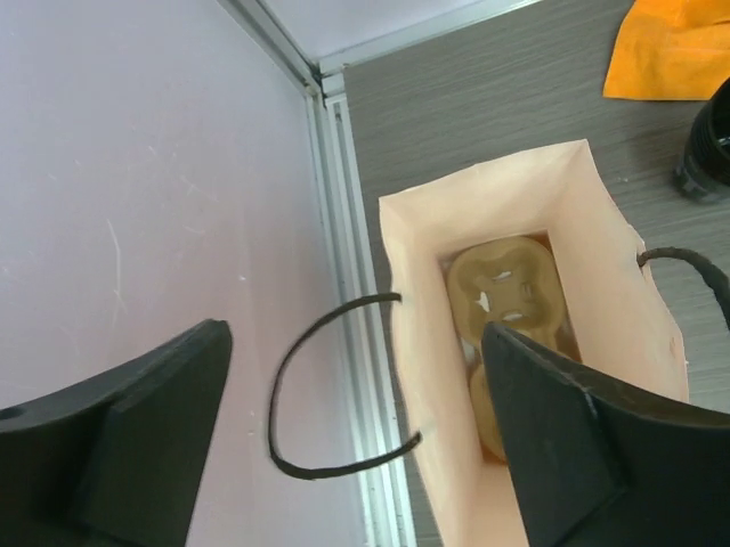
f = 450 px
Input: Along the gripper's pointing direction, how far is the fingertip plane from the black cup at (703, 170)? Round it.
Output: 0.21 m
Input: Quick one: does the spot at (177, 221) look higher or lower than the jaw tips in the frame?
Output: Higher
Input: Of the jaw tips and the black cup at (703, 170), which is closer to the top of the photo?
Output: The black cup at (703, 170)
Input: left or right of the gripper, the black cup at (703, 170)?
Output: Right
